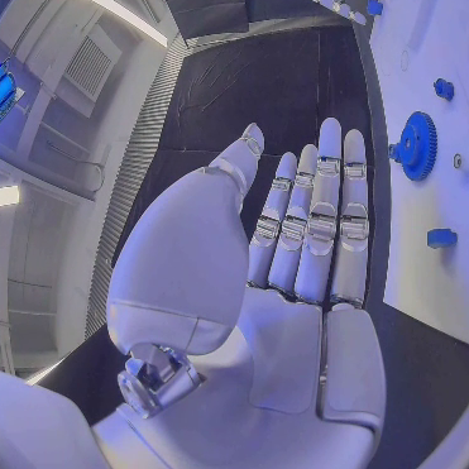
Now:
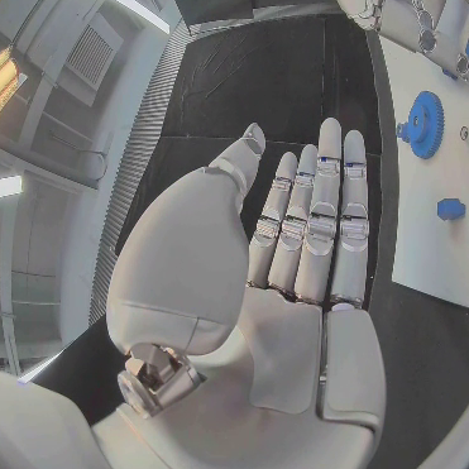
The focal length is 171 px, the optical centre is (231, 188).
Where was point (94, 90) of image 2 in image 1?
[92, 101]
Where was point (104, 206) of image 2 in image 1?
[101, 218]
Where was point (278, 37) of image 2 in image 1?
[274, 50]
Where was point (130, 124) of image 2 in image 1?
[128, 136]
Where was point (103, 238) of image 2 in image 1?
[99, 250]
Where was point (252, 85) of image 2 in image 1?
[247, 99]
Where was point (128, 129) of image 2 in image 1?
[125, 141]
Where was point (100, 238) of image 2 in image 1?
[96, 250]
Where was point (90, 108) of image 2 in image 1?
[88, 119]
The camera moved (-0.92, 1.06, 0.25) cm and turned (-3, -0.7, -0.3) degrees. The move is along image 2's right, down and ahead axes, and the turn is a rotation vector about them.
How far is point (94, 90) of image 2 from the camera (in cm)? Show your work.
In image 1: (92, 101)
Lens distortion: too large to triangulate
Depth by eye ≈ 156.9 cm
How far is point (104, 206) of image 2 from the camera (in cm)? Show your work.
In image 1: (101, 218)
Lens distortion: too large to triangulate
Depth by eye ≈ 137.8 cm
